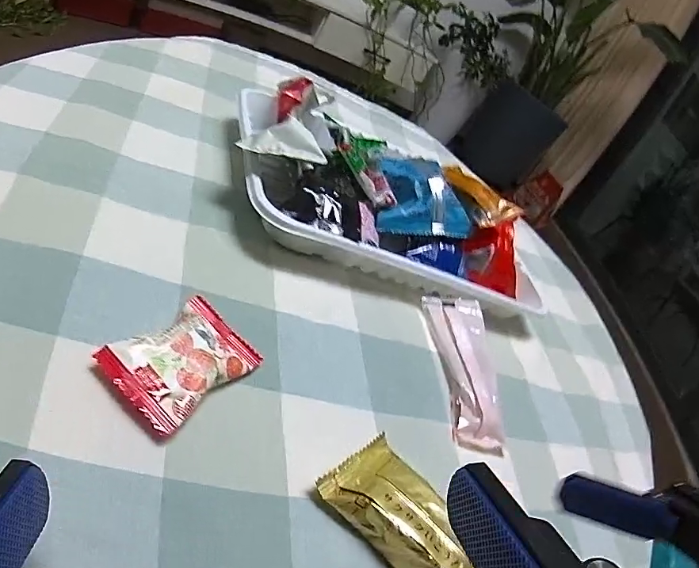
Operator: What's the camera depth reading for the spot at pixel column 443, row 154? Use a full sentence.
Robot: The spot at pixel column 443, row 154 has a depth from the camera of 66.4 centimetres.
Operator: Report the point-to-point distance between the spot at pixel column 319, row 566 and the spot at pixel column 112, row 224. Use a full sentence.
Robot: Measured in 3D, the distance from the spot at pixel column 319, row 566 to the spot at pixel column 112, row 224 is 20.7 centimetres.
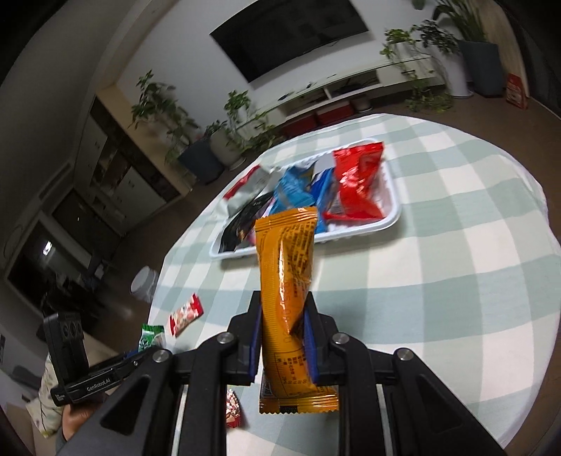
Operator: What's the camera depth reading for the spot at pixel column 423, row 175? Use a full sentence.
Robot: The spot at pixel column 423, row 175 has a depth from the camera of 22.2 centimetres.
Operator: Report the point-to-point distance between the spot at pixel column 377, row 150 and the spot at pixel column 423, row 175. Use a full sentence.
Robot: Measured in 3D, the distance from the spot at pixel column 377, row 150 to the spot at pixel column 423, row 175 is 7.0 centimetres.
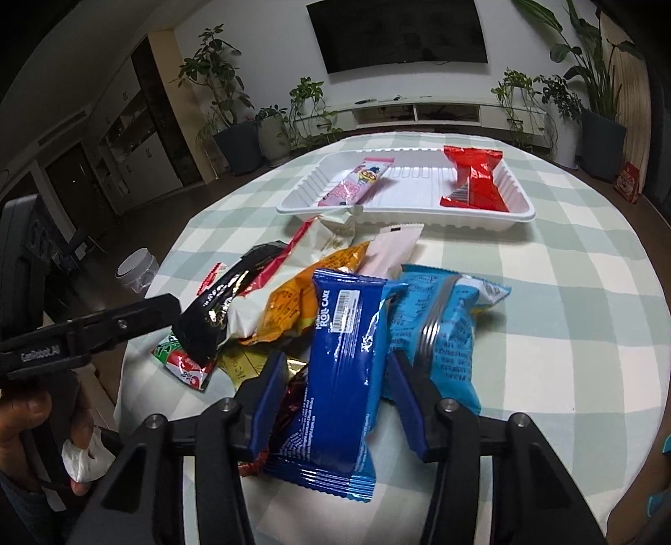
Operator: What's the camera depth reading for the spot at pixel column 383, row 424? Use a full sentence.
Robot: The spot at pixel column 383, row 424 has a depth from the camera of 12.4 centimetres.
Operator: Report the point-to-point distance between the spot at pixel column 550, row 331 and the spot at pixel column 340, row 123. Use a full sentence.
Robot: Measured in 3D, the distance from the spot at pixel column 550, row 331 to the spot at pixel column 340, row 123 is 210.7 centimetres.
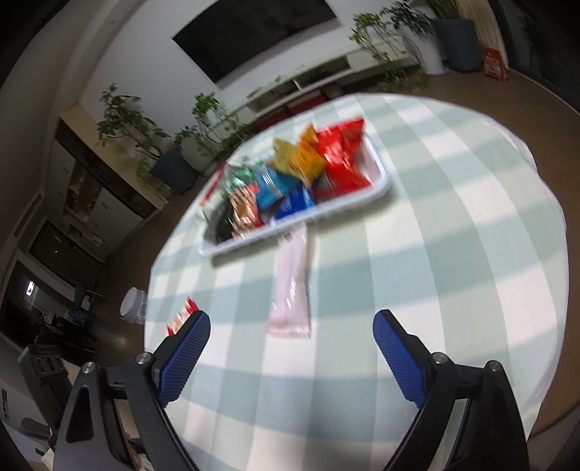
Operator: What's the camera depth reading for the spot at pixel column 194, row 318? Use a full sentence.
Robot: The spot at pixel column 194, row 318 has a depth from the camera of 9.6 centimetres.
Operator: Report the point-to-point distance between the spot at pixel column 106, row 302 and the spot at pixel column 262, row 115. Use a full sentence.
Robot: Measured in 3D, the distance from the spot at pixel column 106, row 302 to the spot at pixel column 262, row 115 is 344.5 centimetres.
